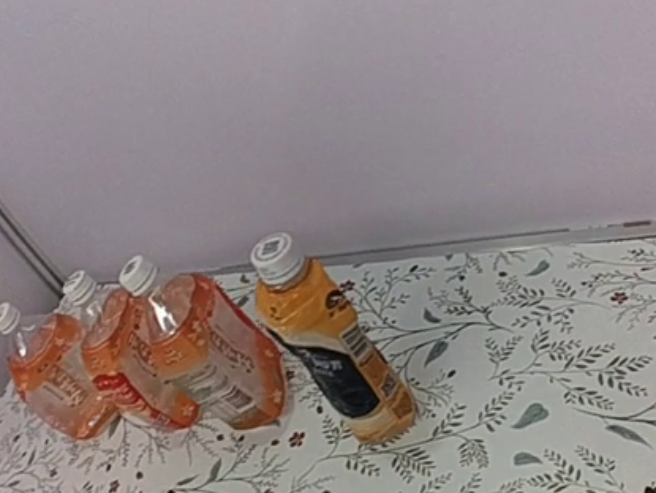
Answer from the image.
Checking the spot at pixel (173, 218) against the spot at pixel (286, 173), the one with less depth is the spot at pixel (286, 173).
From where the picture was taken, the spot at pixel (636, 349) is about 40 centimetres away.
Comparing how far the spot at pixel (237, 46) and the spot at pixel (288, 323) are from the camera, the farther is the spot at pixel (237, 46).
